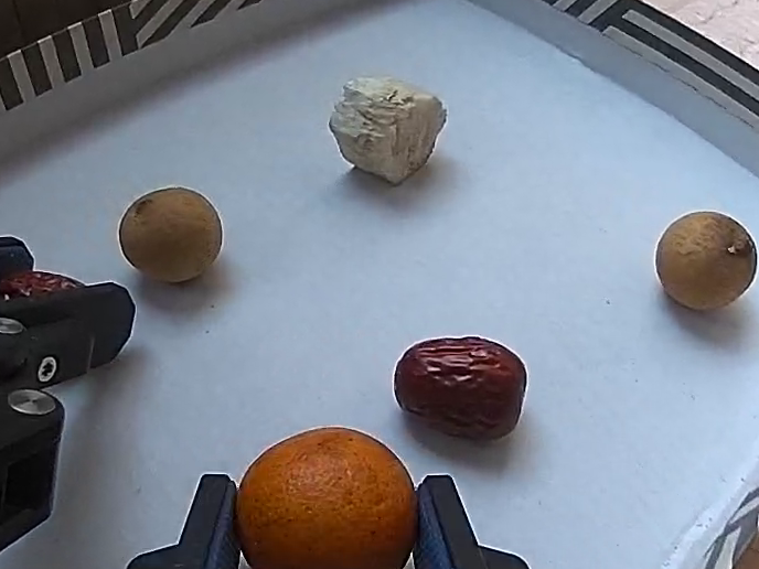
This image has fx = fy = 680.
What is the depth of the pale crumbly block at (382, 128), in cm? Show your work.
Actual size ~ 2.7 cm
Edge pixels: (362, 171), (404, 83)
Size in the image = sqrt((404 - 362)**2 + (171 - 83)**2) = 98 px
Distance = focal length * actual size / size in the image = 680 * 2.7 / 98 = 18.7 cm
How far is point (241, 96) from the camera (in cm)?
22.0
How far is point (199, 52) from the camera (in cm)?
22.6
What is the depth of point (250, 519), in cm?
10.6
